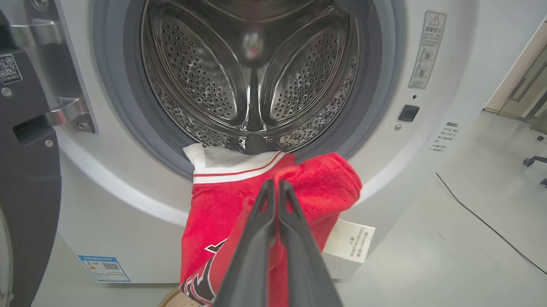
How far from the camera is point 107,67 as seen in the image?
0.177 m

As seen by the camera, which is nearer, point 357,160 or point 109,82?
point 109,82

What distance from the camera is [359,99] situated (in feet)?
0.849

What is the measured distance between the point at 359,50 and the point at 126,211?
36.1 centimetres

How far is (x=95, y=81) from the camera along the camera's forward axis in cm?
18.3

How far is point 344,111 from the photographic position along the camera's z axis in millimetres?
276

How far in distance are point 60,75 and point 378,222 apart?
424 millimetres

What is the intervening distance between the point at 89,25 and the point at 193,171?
0.568 feet

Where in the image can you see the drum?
(252, 76)

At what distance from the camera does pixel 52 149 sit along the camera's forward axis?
18.3 cm

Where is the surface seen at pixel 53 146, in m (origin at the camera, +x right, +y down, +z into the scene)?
(-0.204, -0.016, 0.182)

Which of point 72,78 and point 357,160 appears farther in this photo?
point 357,160

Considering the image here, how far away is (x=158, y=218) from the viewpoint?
289 millimetres

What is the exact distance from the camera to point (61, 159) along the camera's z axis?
21.7cm

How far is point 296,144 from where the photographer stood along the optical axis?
12.25 inches

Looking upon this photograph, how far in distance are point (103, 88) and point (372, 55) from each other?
277 mm

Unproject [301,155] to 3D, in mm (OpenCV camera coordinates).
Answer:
(41, -12, 309)
